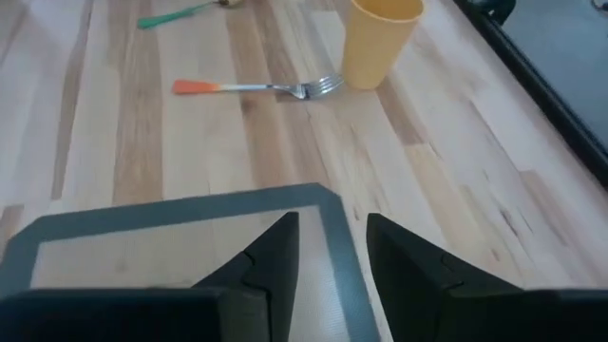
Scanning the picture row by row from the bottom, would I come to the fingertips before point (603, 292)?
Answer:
No.
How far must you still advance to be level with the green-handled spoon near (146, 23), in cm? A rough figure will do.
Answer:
37 cm.
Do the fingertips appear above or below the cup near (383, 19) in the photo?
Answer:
Below.
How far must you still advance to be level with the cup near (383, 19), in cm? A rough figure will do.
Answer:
24 cm.
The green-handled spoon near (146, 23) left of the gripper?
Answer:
Yes.
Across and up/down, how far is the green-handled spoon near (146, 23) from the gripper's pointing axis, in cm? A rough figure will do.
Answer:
Left: 23 cm / up: 10 cm.
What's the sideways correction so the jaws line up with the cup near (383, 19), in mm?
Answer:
Right: 67 mm.
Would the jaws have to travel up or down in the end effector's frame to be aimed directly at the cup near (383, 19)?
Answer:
Up.
